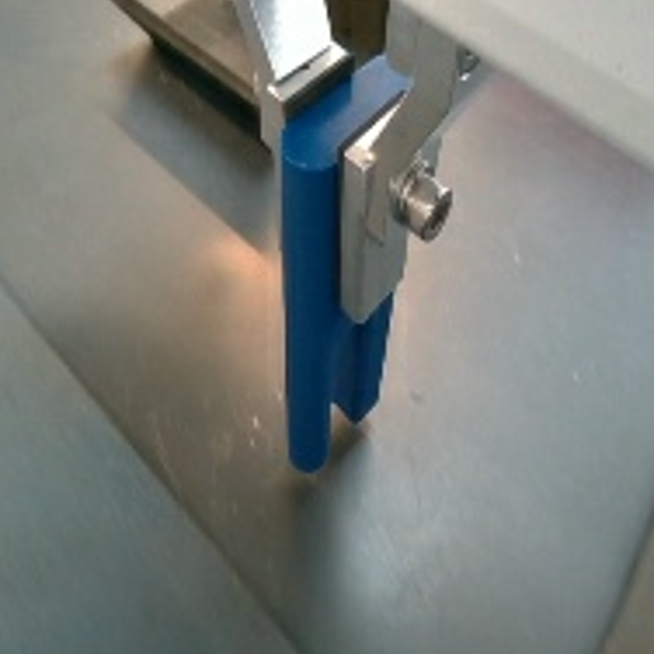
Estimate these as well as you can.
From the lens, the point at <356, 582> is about 187 mm away.
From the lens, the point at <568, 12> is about 67 mm away.
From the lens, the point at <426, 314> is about 245 mm away.
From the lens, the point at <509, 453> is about 214 mm away.
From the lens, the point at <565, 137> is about 309 mm away.
